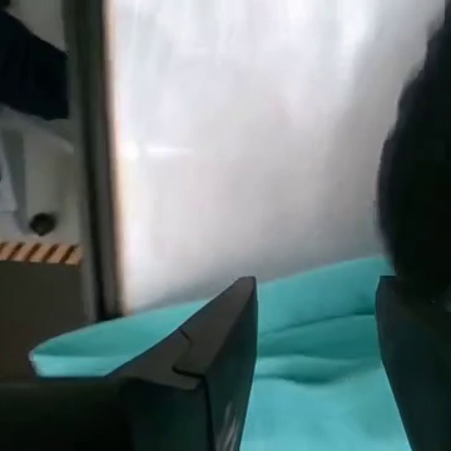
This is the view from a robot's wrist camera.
1. Which gripper-frame move puts the fingers right at the teal garment at (328,333)?
1.0 cm right / 3.9 cm down / 3.8 cm forward
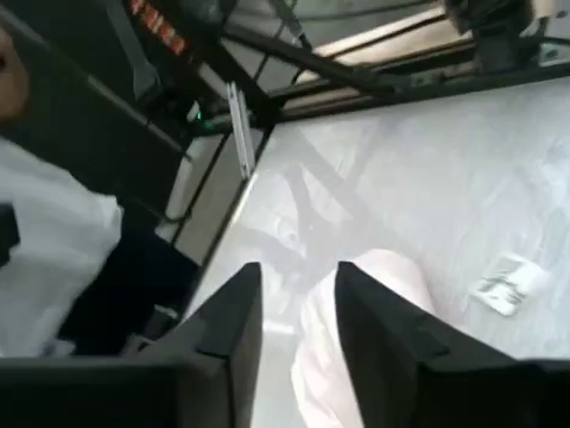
2. Which gripper-frame move puts the fingers right at the cloth at (331,390)?
5.6 cm right / 22.5 cm down / 18.3 cm forward
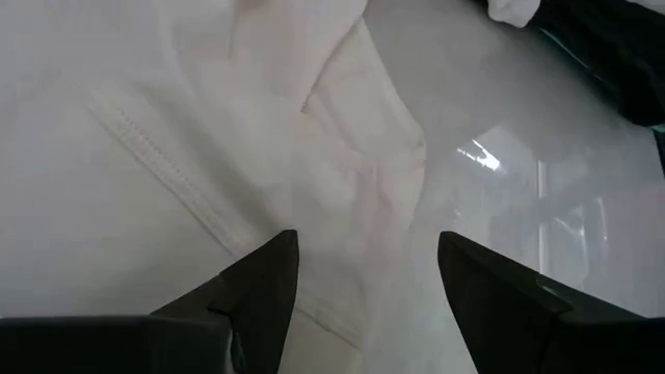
3. Which gripper-frame move puts the fingers right at the white fabric at (260,141)?
4.1 cm left / 2.8 cm up / 3.8 cm forward
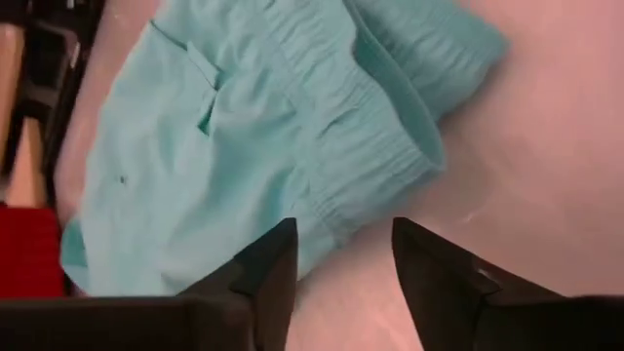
4. Which gripper-frame move puts the fingers right at the cloth at (280,97)?
3.0 cm left / 3.8 cm up / 8.5 cm forward
